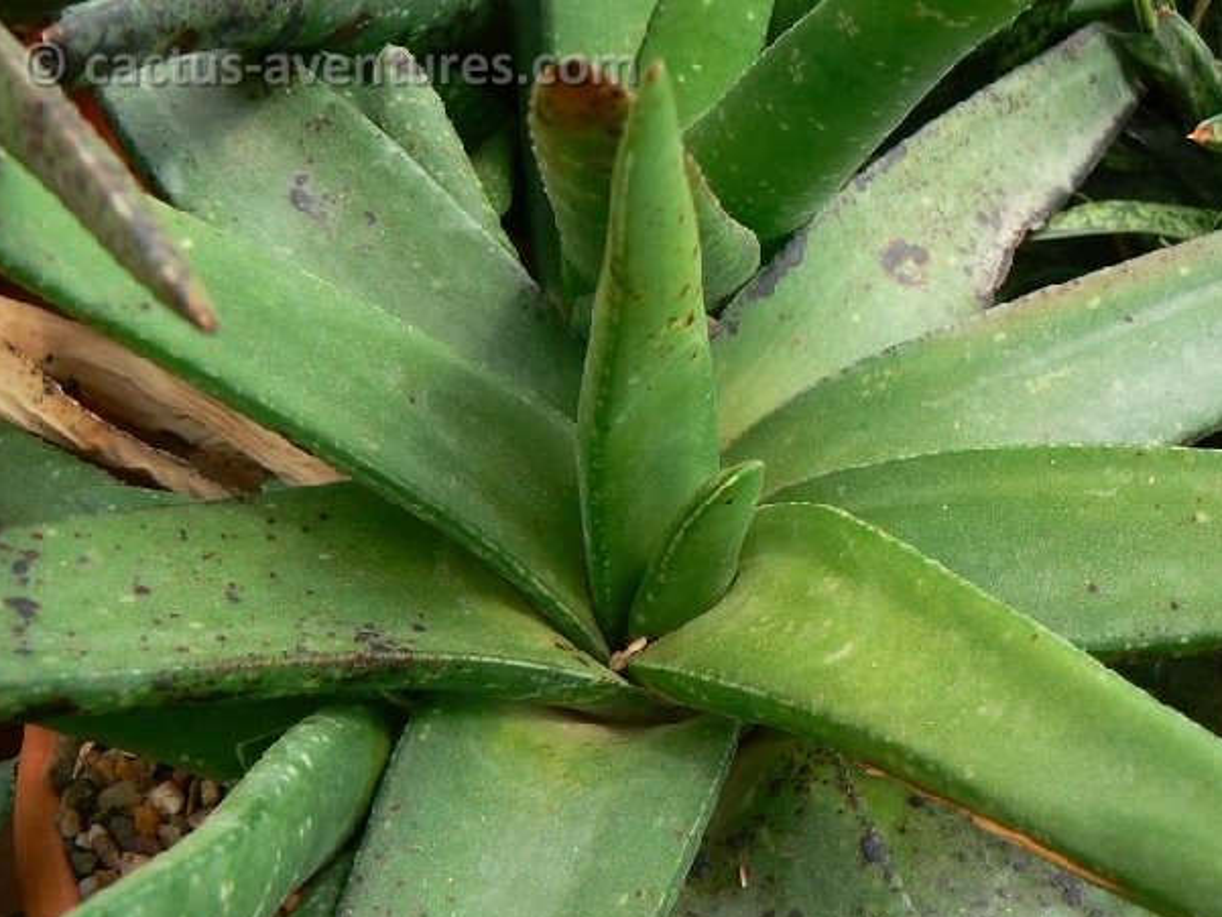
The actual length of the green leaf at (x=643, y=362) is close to 11 cm.
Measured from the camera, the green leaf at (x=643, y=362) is 40 cm away.
